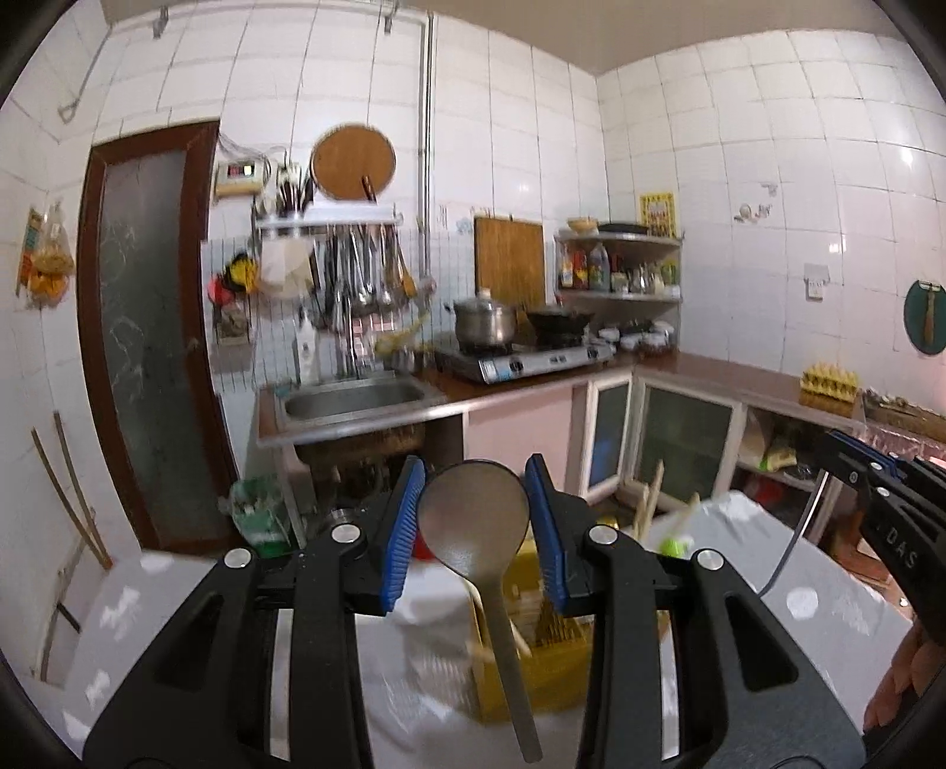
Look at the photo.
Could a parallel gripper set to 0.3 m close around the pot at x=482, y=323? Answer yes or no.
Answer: Yes.
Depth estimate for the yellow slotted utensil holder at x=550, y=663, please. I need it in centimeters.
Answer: Approx. 19.2 cm.
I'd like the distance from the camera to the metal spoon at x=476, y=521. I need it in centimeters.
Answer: Approx. 10.3 cm.
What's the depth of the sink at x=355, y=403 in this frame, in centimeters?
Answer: Approx. 112.8 cm.
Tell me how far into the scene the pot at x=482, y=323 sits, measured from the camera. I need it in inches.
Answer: Approx. 52.6 in.
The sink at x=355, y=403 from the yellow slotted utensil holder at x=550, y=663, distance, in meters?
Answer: Approx. 1.037 m.
